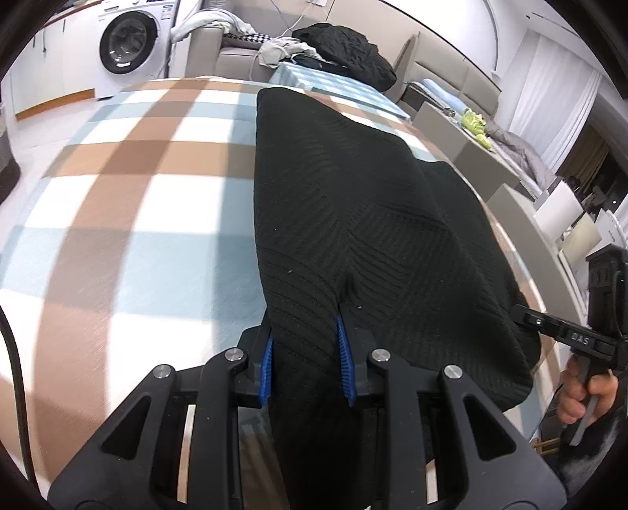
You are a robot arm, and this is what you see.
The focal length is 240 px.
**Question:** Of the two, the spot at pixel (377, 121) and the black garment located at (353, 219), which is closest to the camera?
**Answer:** the black garment located at (353, 219)

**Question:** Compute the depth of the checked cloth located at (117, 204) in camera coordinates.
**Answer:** roughly 16.0cm

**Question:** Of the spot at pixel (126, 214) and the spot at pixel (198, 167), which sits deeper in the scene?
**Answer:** the spot at pixel (198, 167)

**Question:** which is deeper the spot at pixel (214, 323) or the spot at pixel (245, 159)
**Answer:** the spot at pixel (245, 159)

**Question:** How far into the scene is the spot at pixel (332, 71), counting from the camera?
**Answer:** roughly 141.0cm

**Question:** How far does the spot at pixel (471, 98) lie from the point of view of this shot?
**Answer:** roughly 252.0cm

